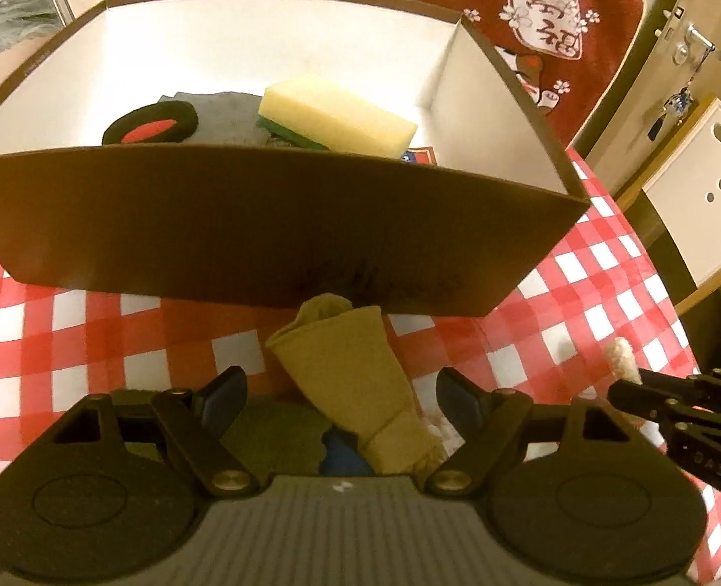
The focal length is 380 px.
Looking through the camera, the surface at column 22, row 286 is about 19 centimetres away.
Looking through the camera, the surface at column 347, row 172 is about 13 centimetres away.
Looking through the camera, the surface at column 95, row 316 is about 20 centimetres away.
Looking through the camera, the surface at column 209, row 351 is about 20 centimetres away.
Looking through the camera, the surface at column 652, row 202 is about 78 centimetres away.
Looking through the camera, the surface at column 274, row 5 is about 25 centimetres away.
